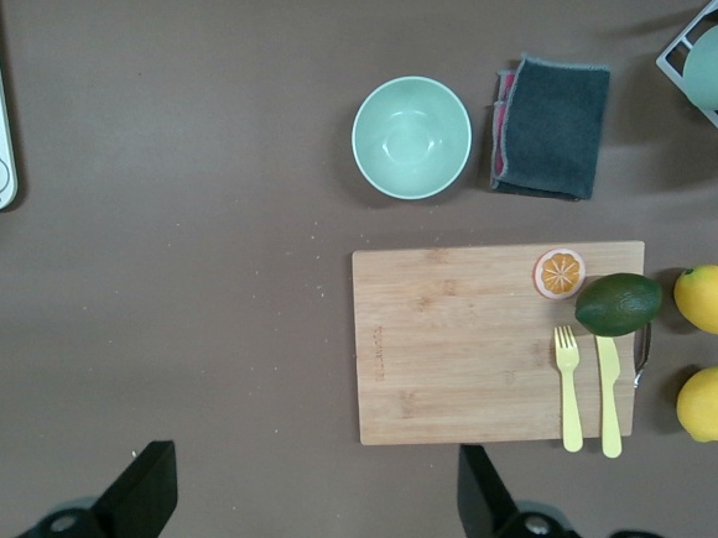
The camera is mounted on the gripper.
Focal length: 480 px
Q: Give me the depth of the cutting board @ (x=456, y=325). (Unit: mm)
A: Depth: 555mm.
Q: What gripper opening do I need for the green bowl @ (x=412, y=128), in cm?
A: 12.0cm or so.
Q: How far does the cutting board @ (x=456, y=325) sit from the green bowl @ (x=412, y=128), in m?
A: About 0.227m, straight-line.
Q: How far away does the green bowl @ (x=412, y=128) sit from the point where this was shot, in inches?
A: Roughly 20.3in.
